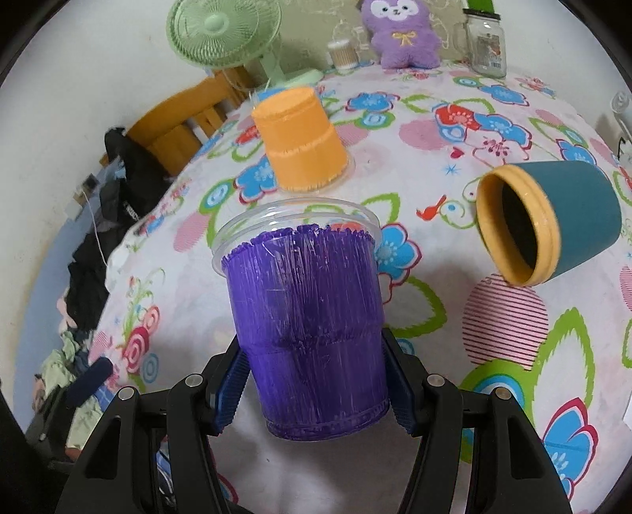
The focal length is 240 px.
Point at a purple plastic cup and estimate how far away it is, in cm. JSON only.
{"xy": [297, 261], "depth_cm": 7.5}
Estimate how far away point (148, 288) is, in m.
0.22
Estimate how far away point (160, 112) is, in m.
0.56
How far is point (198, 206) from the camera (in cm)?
26.4
